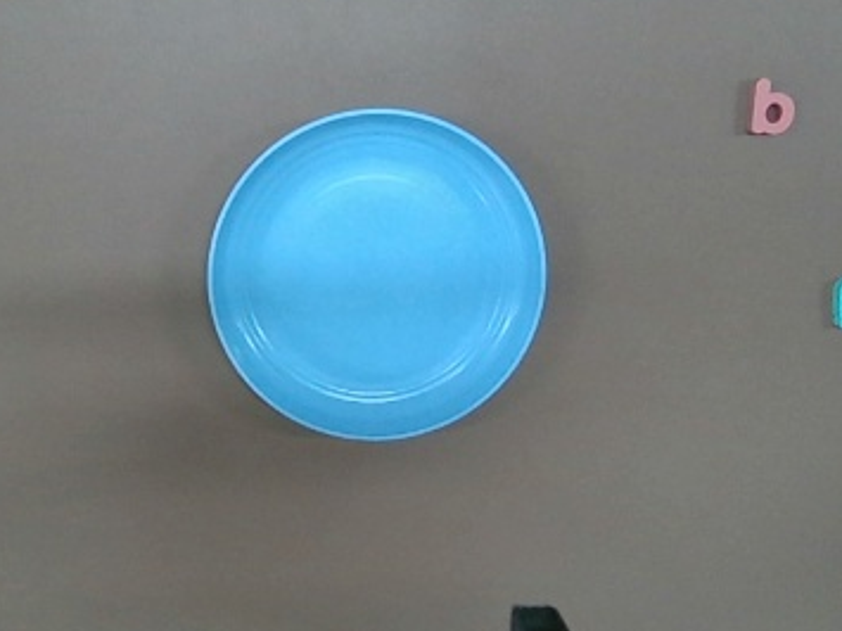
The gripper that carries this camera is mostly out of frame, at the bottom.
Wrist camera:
tcp to the blue plate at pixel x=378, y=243 along the approach axis, how far
Give it in centimeters. 39.1 centimetres along the approach axis.
To point the jaws dead-on at the blue plate, how much should they move horizontally and vertically in the gripper's frame, in centimeters? Correction is 5.7 centimetres to the right and 4.9 centimetres up.
